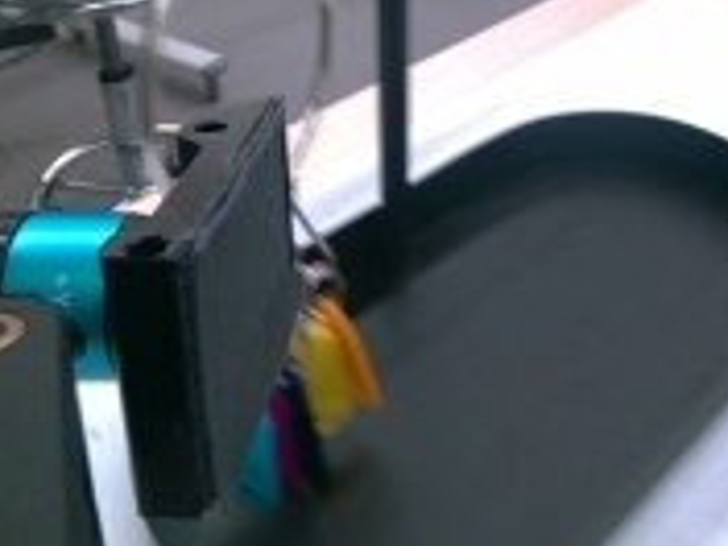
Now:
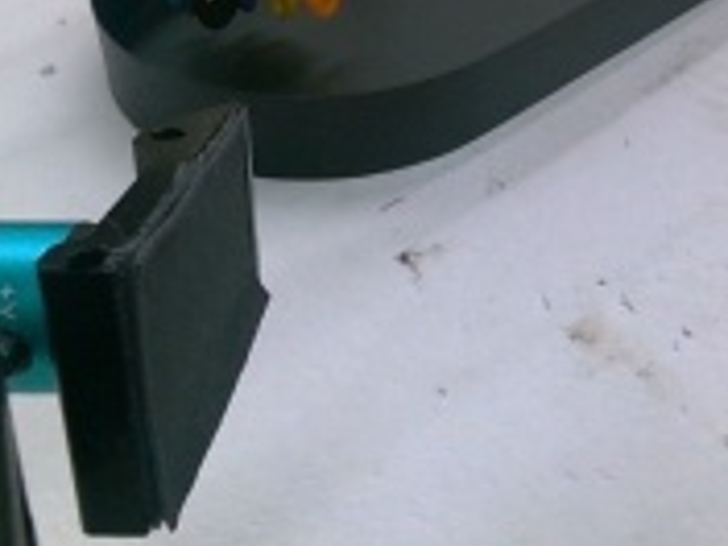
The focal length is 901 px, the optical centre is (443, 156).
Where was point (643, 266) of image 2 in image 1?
out of view
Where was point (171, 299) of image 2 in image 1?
on the gripper
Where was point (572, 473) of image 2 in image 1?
out of view
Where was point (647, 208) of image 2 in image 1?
out of view
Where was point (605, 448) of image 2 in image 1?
out of view
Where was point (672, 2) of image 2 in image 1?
out of view
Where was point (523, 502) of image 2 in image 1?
out of view
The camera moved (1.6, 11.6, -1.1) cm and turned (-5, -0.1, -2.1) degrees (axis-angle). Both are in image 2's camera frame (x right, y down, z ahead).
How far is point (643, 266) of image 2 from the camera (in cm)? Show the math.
Match in image 1: out of view, so can't triangulate
Depth by eye ≈ 24.2 cm
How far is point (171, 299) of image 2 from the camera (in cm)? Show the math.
Match in image 1: it moves with the camera, so can't triangulate
Depth by eye ≈ 8.1 cm
